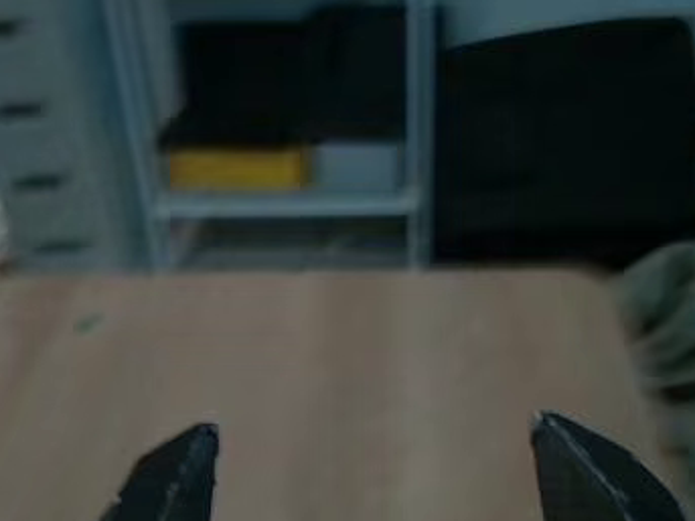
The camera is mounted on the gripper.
- depth diff the surface at (469,430) - the surface at (159,479): 310 mm
- depth diff the surface at (353,345) - the surface at (467,489): 86 mm
- the surface at (335,365) depth (from camera): 442 mm
- estimated 3D distance, the surface at (467,489) to the surface at (159,479): 301 mm
- the surface at (430,347) depth: 450 mm
- the surface at (367,376) observed depth: 434 mm
